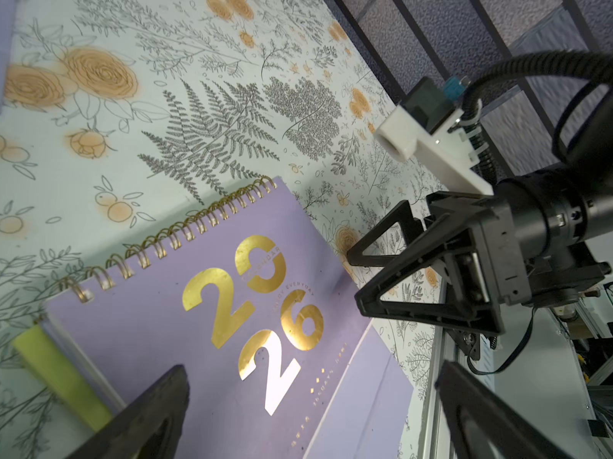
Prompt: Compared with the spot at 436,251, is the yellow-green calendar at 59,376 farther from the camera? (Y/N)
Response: N

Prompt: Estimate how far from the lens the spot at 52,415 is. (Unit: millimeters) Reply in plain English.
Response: Looking through the camera, the spot at 52,415 is about 113 millimeters away.

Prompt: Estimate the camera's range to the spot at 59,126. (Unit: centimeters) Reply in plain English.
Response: The distance between the lens and the spot at 59,126 is 15.4 centimeters.

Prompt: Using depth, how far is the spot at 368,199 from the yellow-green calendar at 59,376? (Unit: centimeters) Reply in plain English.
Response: The real-world distance between the spot at 368,199 and the yellow-green calendar at 59,376 is approximately 30.7 centimeters.

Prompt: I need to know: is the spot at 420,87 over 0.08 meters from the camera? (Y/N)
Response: Y

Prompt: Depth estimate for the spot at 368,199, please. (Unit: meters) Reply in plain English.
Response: In camera coordinates, the spot at 368,199 has a depth of 0.336 meters.

